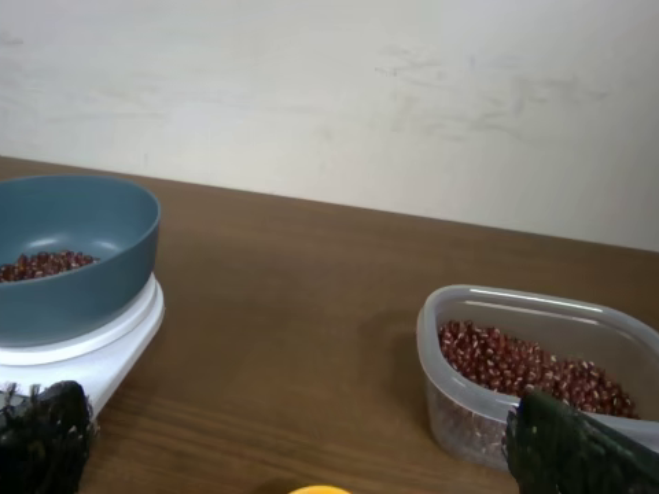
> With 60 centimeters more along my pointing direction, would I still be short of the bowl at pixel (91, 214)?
No.
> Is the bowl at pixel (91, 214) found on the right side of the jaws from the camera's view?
No.
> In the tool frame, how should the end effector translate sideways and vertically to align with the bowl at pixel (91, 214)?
18.8 centimeters left; 6.5 centimeters down.
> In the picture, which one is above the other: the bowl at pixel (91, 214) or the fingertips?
The bowl at pixel (91, 214).
